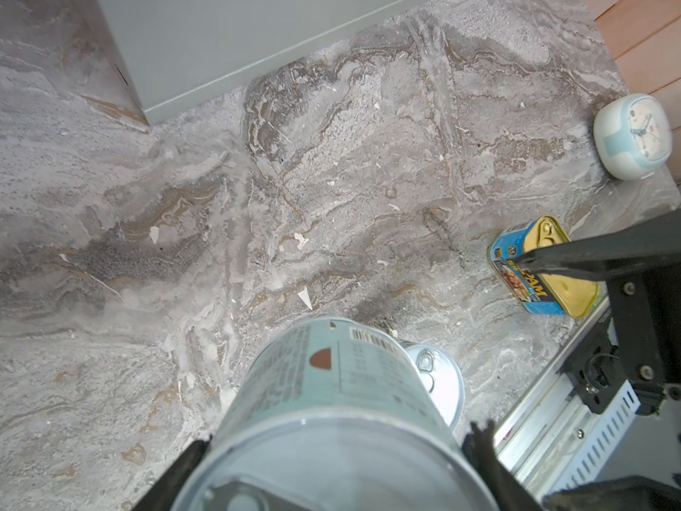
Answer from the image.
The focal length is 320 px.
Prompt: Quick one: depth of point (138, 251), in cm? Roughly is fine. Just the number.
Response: 25

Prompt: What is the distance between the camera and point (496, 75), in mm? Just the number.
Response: 398

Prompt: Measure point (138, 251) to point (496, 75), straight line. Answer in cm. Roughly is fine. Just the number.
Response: 42

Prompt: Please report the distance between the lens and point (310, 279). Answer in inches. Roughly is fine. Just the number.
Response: 11

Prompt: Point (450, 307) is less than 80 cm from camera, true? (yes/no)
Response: yes

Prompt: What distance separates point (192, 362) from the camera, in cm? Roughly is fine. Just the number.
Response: 25

